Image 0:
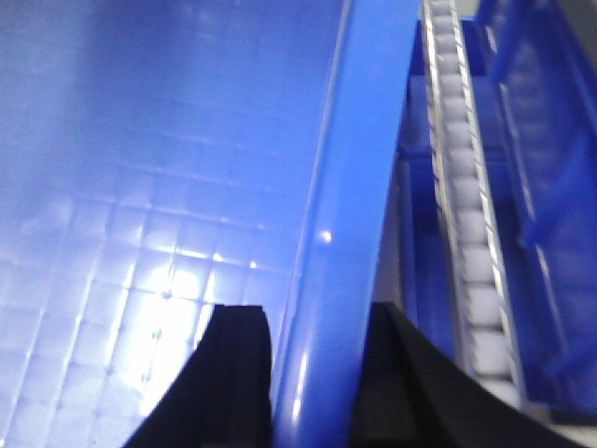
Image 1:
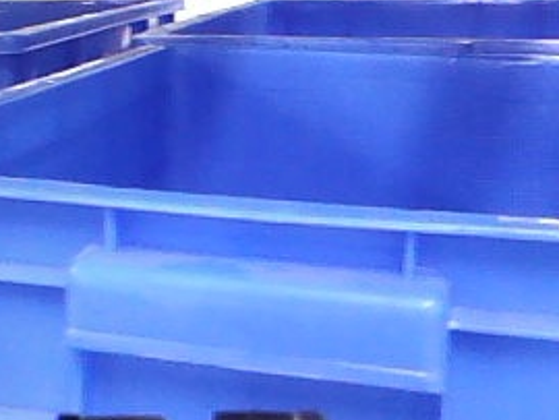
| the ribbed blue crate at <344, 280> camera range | 27 cm |
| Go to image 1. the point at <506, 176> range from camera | 65 cm |
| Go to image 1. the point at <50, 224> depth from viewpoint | 28 cm |
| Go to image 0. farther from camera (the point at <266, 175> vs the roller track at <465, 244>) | the roller track at <465, 244> |
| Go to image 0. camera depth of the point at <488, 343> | 35 cm |
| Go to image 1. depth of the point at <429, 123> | 66 cm |
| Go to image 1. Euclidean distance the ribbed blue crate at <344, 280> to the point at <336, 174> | 42 cm |
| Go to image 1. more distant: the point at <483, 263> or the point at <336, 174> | the point at <336, 174> |
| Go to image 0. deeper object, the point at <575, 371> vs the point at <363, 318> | the point at <575, 371> |
